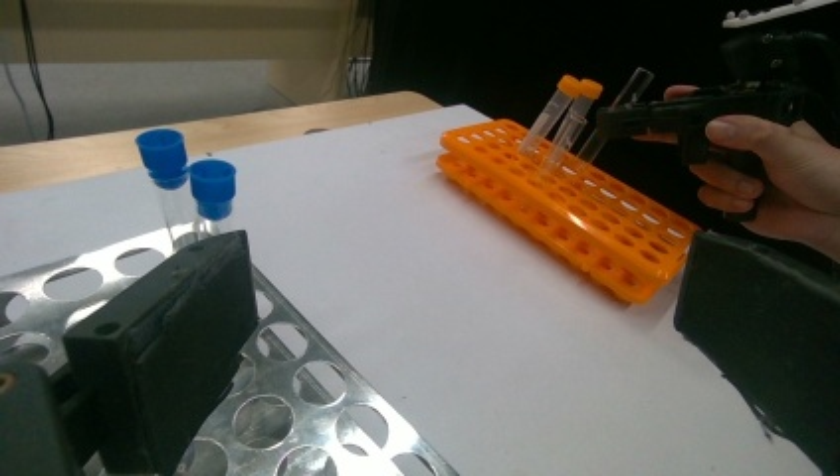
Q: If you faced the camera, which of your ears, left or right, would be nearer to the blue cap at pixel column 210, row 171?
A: right
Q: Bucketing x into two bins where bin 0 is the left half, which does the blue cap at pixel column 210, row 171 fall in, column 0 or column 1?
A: column 0
